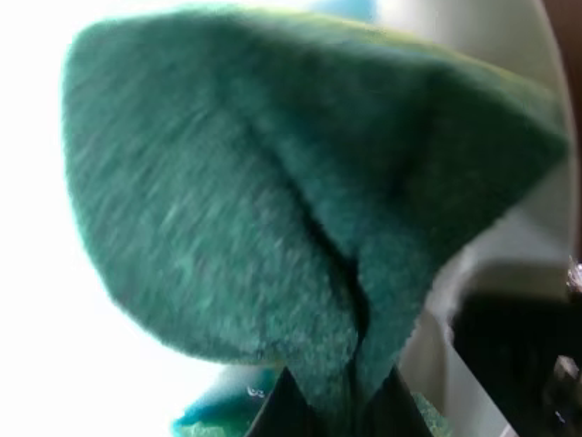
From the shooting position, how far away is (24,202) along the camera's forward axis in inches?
3.63

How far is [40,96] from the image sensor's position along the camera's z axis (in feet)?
0.280

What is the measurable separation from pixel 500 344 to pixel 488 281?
0.045 feet

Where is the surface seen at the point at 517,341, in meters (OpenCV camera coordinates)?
(0.047, 0.025, 0.090)

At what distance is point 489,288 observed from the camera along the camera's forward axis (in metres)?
0.093

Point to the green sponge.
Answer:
(288,193)

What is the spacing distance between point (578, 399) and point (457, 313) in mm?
30

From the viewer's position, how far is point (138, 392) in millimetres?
112

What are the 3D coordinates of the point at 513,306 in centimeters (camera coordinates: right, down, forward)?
(4.3, 1.7, 8.5)

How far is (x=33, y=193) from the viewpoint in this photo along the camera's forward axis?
3.61 inches

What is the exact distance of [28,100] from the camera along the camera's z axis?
86mm

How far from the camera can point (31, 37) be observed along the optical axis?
0.082m

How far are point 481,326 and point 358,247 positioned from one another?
0.035 m

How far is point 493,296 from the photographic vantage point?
90mm

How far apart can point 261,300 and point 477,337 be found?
0.163 ft
